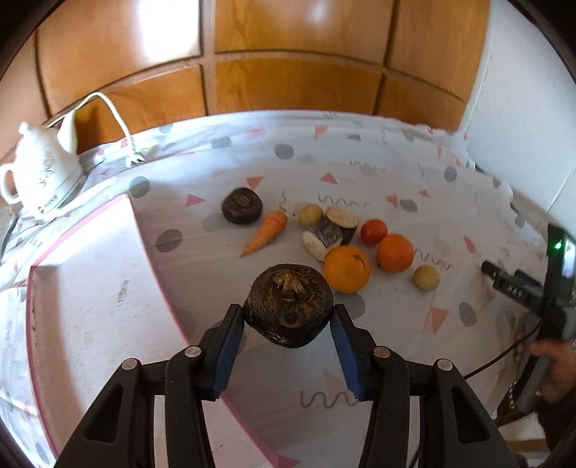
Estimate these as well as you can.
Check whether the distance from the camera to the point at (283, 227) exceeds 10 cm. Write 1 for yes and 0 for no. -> 1
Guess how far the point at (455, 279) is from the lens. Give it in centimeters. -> 20.2 cm.
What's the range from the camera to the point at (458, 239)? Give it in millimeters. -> 246 mm.
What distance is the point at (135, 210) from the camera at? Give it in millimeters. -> 230 mm.
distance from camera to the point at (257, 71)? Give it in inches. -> 12.5 in.
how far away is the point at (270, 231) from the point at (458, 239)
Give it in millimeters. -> 263 mm.
